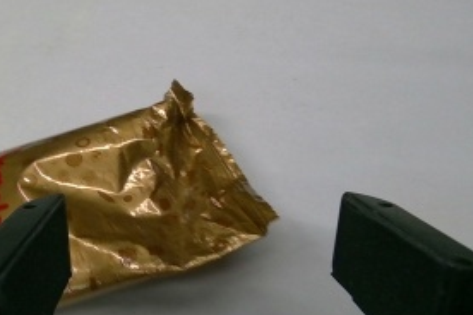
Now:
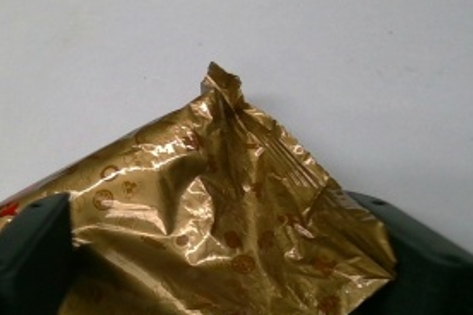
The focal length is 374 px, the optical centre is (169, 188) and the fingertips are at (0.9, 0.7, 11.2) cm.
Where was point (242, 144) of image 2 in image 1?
[186, 143]
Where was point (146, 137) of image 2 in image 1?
[115, 123]
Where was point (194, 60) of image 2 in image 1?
[155, 78]
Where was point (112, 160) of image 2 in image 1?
[86, 134]
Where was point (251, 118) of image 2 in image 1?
[195, 125]
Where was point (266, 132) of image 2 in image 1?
[204, 137]
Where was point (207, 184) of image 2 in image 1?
[154, 164]
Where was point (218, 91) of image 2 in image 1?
[175, 102]
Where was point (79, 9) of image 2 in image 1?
[66, 25]
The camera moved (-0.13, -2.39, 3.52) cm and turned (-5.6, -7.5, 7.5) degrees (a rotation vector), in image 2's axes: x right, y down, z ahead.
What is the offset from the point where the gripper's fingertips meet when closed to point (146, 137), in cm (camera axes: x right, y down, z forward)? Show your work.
Match in image 1: (115, 123)
Lens distortion: small
Corrected for the turn = (115, 123) rotated by (5.6, 7.5, -7.5) degrees = (153, 90)
Disparity in y = 90 − 137 = -47 px
Pixels from centre = 90 − 188 = -98 px
Depth = (focal length × move down − pixels from centre × move ahead) / disparity = (374 × (-2.39) − (-98) × 3.52) / (-47) = (-893.86 − (-344.96)) / (-47) = -548.9 / (-47) = 11.7 cm
Right of the camera = (x − centre x) × depth / focal length = (146 − 169) × 11.7 / 374 = -0.7 cm
Down from the camera = (y − centre y) × depth / focal length = (137 − 188) × 11.7 / 374 = -1.6 cm
Offset = (right, down, depth) − fingertips = (-0.7, -1.6, 11.7) − (0.9, 0.7, 11.2) = (-1.6, -2.3, 0.5) cm
Between the fingers? no
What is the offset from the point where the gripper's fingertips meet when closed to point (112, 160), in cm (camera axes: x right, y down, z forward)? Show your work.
Match in image 1: (86, 134)
Lens distortion: small
Corrected for the turn = (86, 134) rotated by (5.6, 7.5, -7.5) degrees = (126, 106)
Disparity in y = 106 − 160 = -54 px
Pixels from centre = 106 − 188 = -82 px
Depth = (focal length × move down − pixels from centre × move ahead) / disparity = (374 × (-2.39) − (-82) × 3.52) / (-54) = (-893.86 − (-288.64)) / (-54) = -605.22 / (-54) = 11.2 cm
Right of the camera = (x − centre x) × depth / focal length = (112 − 169) × 11.2 / 374 = -1.7 cm
Down from the camera = (y − centre y) × depth / focal length = (160 − 188) × 11.2 / 374 = -0.8 cm
Offset = (right, down, depth) − fingertips = (-1.7, -0.8, 11.2) − (0.9, 0.7, 11.2) = (-2.6, -1.5, 0.0) cm
Between the fingers? maybe
